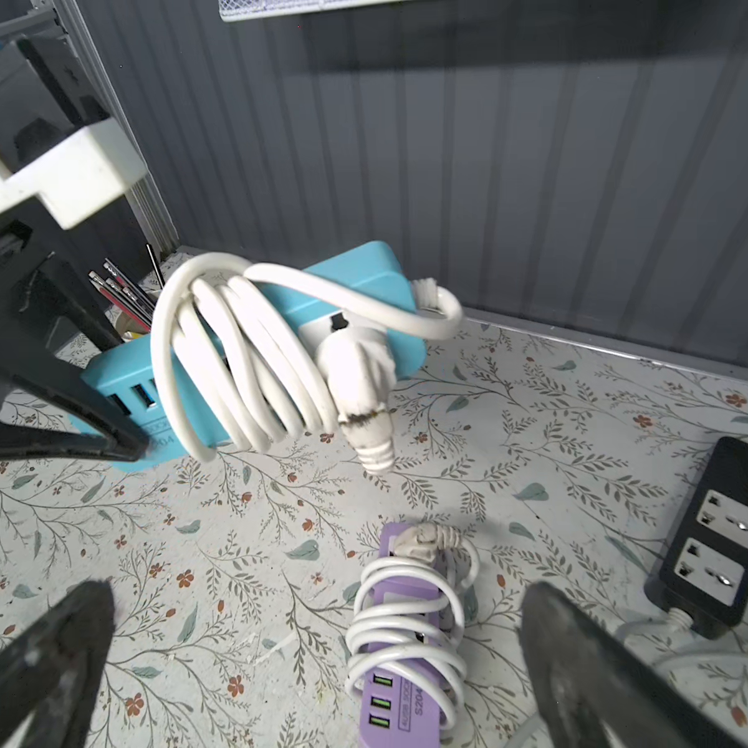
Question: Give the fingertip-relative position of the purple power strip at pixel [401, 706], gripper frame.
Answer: 2.0 inches to the right, 8.3 inches down, 3.4 inches forward

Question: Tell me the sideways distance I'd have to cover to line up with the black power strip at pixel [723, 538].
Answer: 12.2 inches to the right

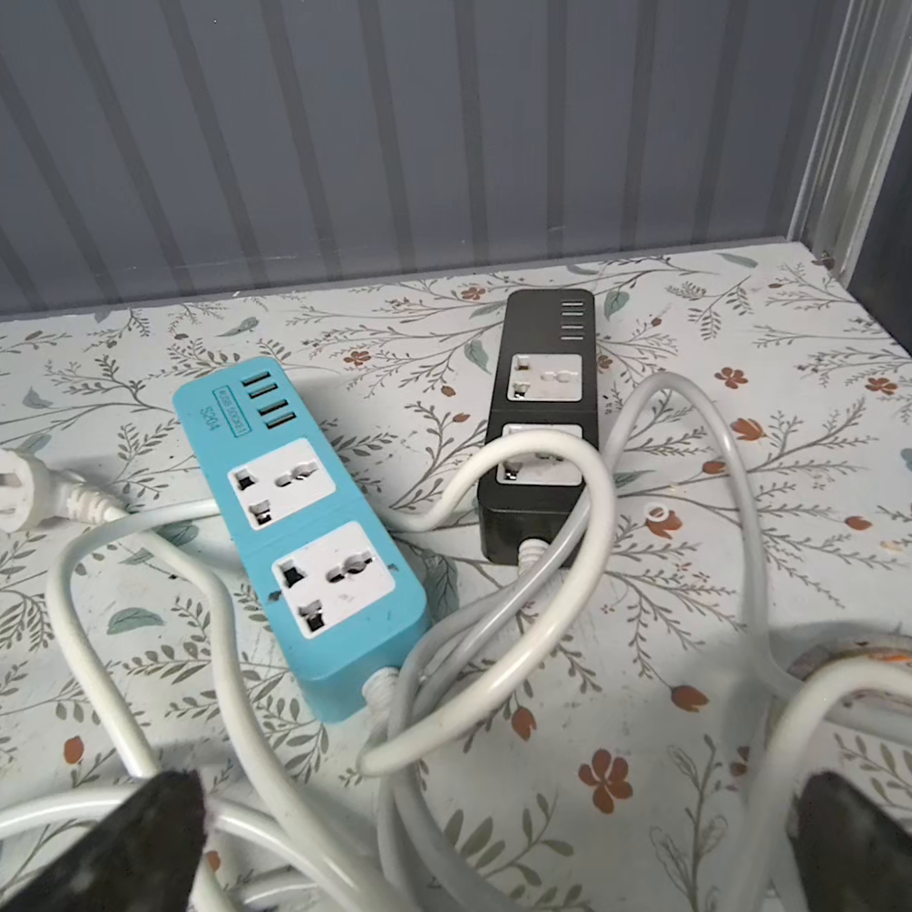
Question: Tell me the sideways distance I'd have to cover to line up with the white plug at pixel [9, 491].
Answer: 8.3 inches to the left

